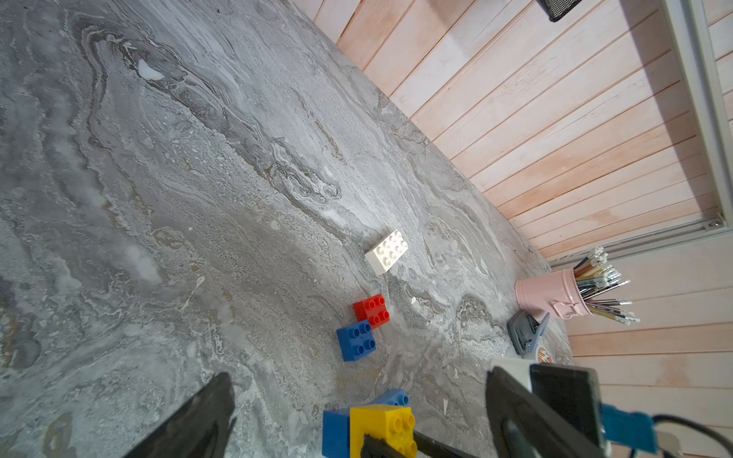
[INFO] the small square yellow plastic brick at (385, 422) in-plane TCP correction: 1.8 cm to the right; 9.9 cm down
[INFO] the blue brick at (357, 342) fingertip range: 17.6 cm
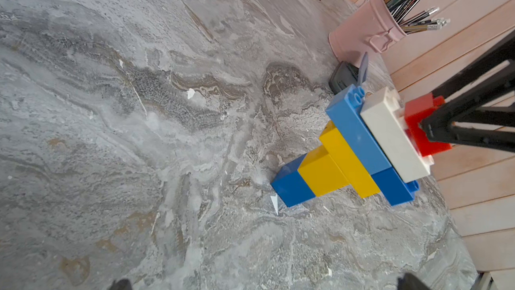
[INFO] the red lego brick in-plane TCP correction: 10.9 cm to the right; 2.1 cm up
